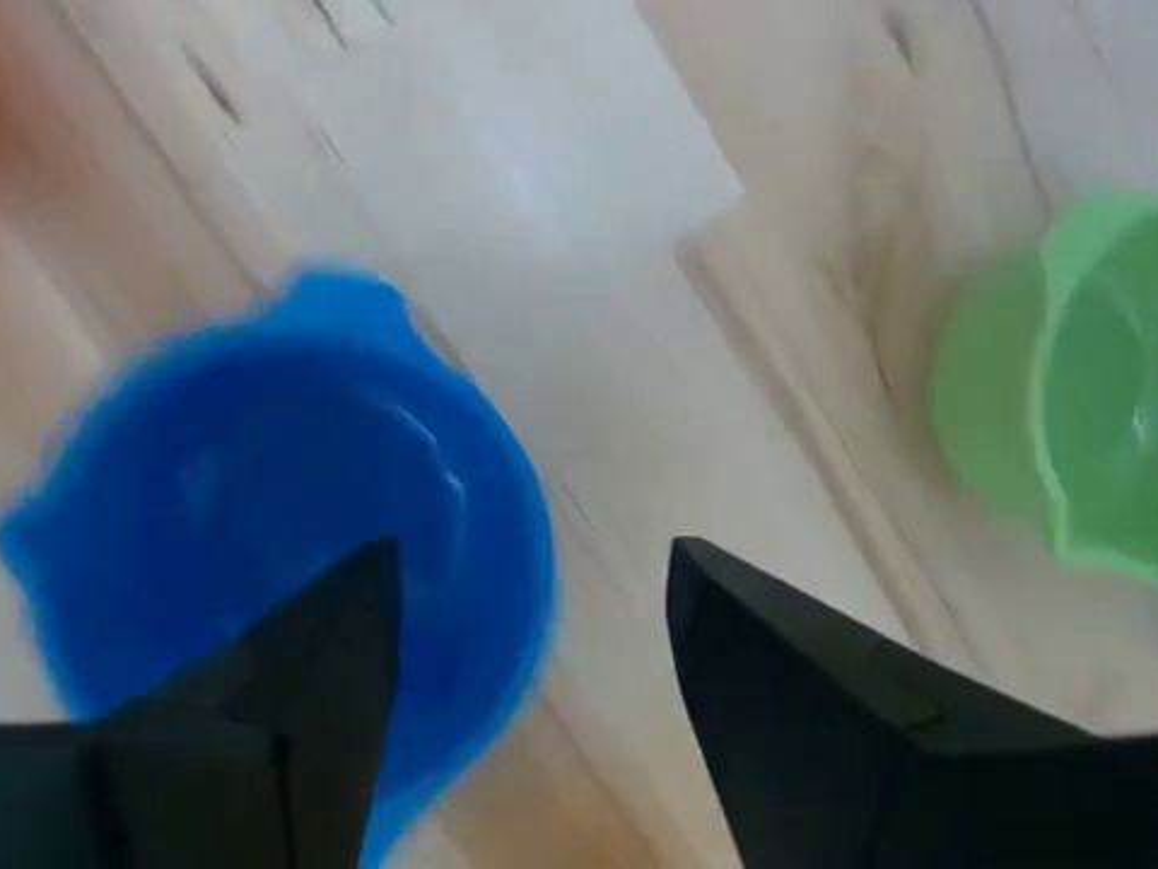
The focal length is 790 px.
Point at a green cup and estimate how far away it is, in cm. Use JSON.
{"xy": [1079, 360], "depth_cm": 16.8}
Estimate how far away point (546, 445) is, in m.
0.17
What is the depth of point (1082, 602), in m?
0.18
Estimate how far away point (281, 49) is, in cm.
15.7
